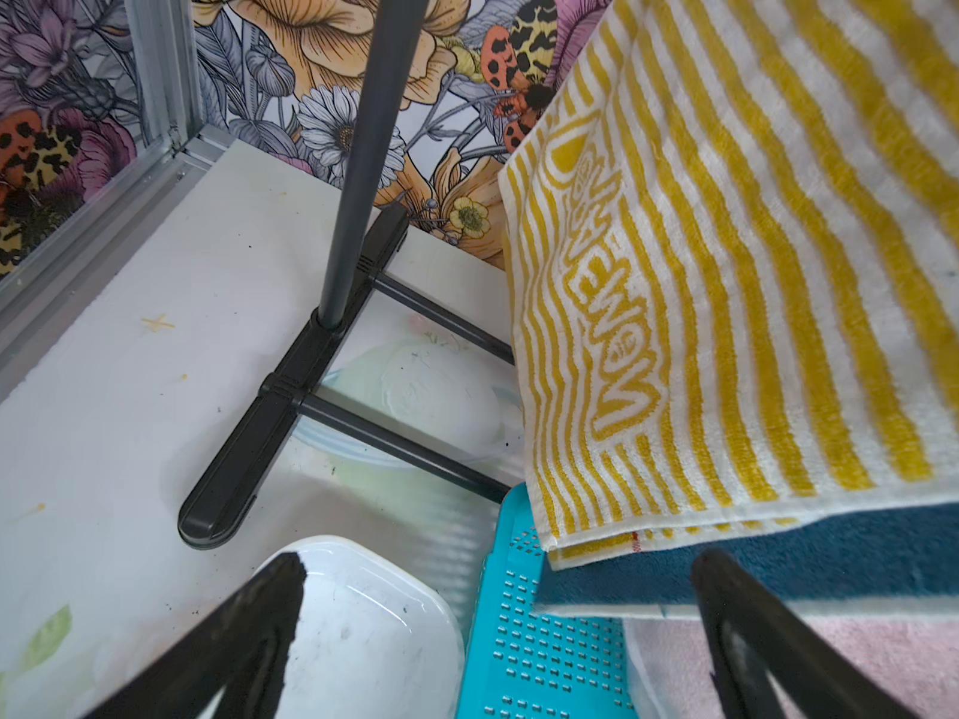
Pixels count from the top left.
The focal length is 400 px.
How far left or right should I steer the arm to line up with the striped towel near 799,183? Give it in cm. Right 10.0 cm
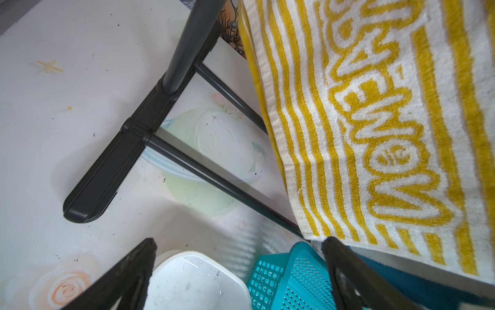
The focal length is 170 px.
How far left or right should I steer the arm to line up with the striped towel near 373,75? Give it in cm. Right 10.5 cm
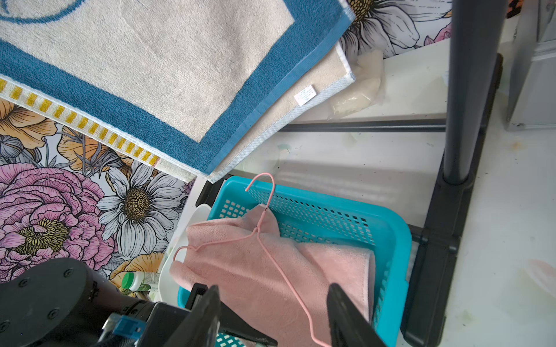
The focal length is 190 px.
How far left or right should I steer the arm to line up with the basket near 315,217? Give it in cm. Right 7.0 cm
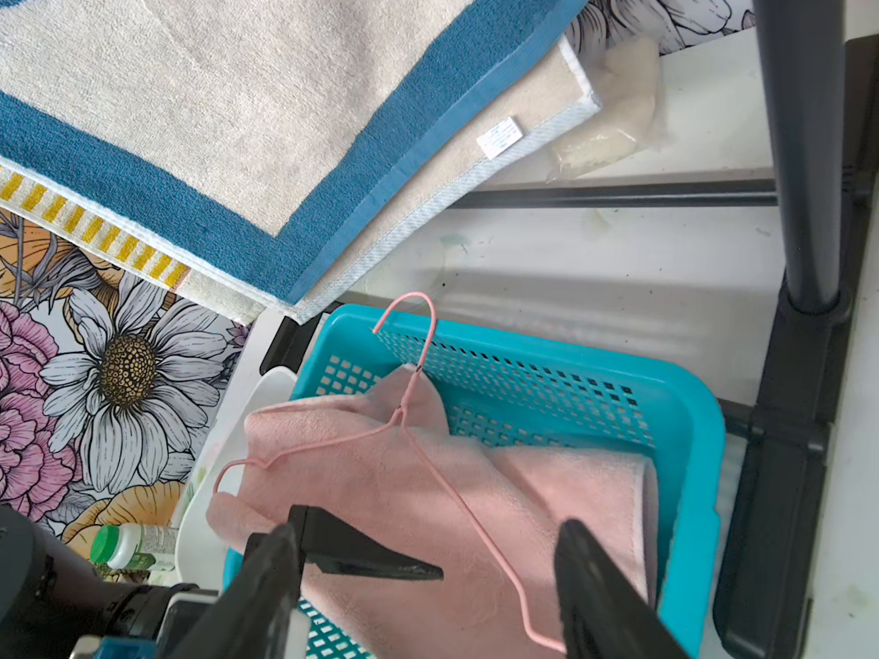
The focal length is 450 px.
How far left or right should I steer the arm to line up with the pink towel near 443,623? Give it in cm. Right 1.1 cm
